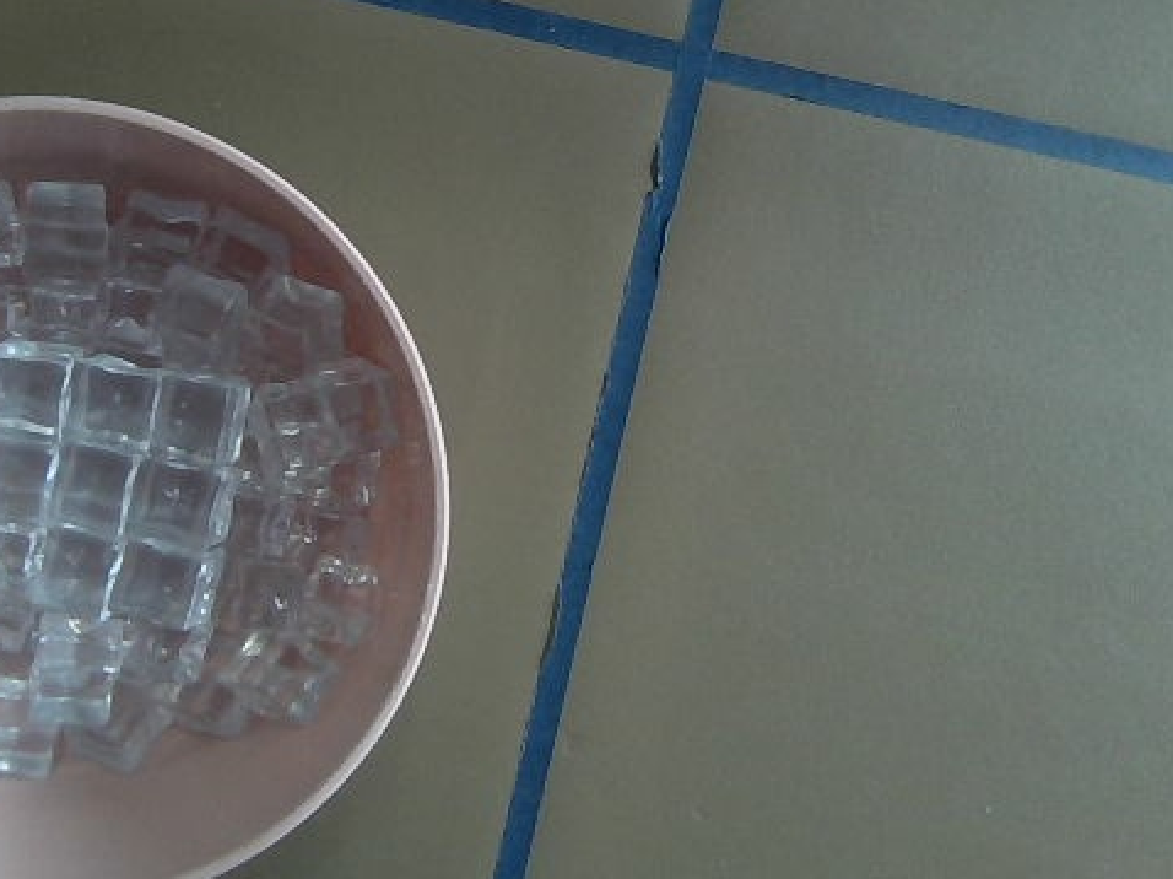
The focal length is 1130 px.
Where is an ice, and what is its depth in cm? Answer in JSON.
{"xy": [6, 745], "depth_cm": 32.3}
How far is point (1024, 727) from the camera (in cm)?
38.1
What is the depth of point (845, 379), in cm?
37.8
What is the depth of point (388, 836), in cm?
37.9
